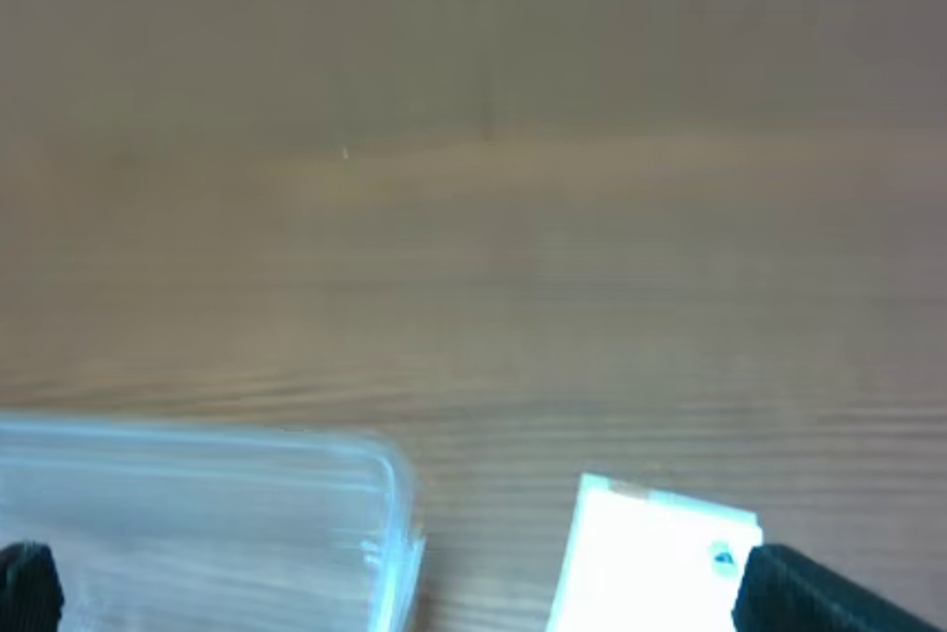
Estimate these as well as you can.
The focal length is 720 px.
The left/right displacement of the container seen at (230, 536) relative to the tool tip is 0.09 meters to the left.
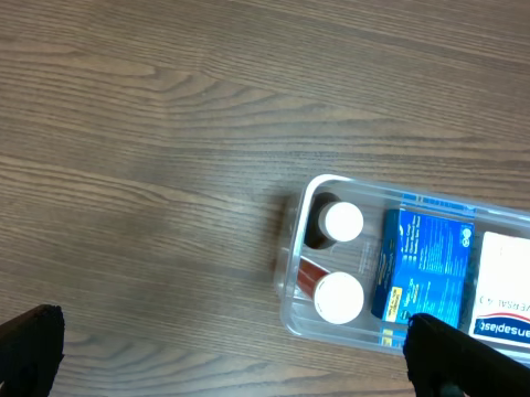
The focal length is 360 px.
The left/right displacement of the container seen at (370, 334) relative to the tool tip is 0.12 meters to the right.
